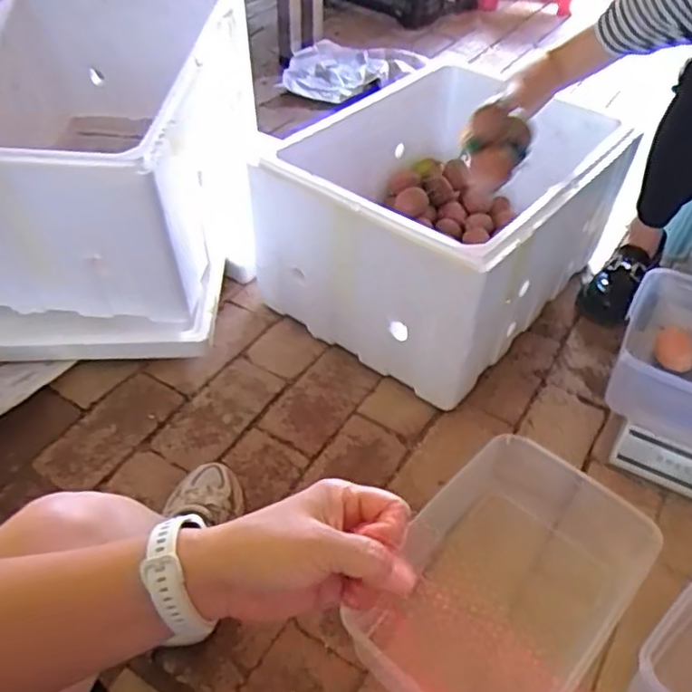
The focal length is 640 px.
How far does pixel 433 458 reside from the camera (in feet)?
3.330

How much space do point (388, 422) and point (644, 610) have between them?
1.501 ft

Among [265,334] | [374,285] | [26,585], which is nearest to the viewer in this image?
[26,585]

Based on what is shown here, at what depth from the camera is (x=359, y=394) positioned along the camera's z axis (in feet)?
3.661

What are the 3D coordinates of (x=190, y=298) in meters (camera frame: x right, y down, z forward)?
(-0.252, -0.077, 1.042)

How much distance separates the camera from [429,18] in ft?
7.171

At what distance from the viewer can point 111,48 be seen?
50.15 inches

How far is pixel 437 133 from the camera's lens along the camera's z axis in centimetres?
140.9

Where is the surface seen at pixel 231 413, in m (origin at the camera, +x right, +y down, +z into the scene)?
(-0.190, 0.112, 1.062)

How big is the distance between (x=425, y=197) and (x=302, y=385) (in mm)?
507

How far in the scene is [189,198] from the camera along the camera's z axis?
104.8cm

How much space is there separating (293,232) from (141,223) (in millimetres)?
258

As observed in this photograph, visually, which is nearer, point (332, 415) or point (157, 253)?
point (157, 253)

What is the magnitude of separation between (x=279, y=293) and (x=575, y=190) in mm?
537

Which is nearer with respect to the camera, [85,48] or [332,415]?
[332,415]

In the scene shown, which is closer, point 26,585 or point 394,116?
point 26,585

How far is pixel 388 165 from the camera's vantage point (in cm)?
135.8

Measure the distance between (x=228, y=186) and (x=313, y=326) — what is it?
1.167 feet

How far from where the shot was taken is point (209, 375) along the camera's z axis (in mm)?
1108

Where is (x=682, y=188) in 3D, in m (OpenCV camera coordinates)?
(0.603, -0.282, 1.150)

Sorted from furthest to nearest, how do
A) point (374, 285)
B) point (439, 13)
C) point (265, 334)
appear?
1. point (439, 13)
2. point (265, 334)
3. point (374, 285)

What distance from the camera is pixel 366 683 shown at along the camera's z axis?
0.775m

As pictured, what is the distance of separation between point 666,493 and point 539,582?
26.4 centimetres
